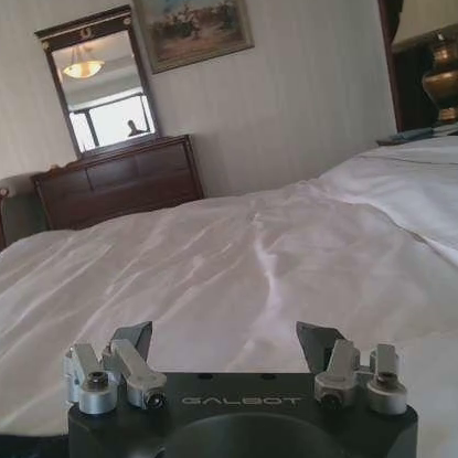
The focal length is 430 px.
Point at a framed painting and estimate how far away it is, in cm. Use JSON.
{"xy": [191, 20], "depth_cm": 316.0}
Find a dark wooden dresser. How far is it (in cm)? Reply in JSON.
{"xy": [117, 181], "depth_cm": 298.5}
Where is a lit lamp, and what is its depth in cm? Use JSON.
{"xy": [439, 34], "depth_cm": 193.9}
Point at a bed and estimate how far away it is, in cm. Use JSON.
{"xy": [299, 267], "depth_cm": 62.9}
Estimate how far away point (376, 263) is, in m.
0.560
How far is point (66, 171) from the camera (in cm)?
298.9
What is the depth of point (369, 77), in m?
3.212
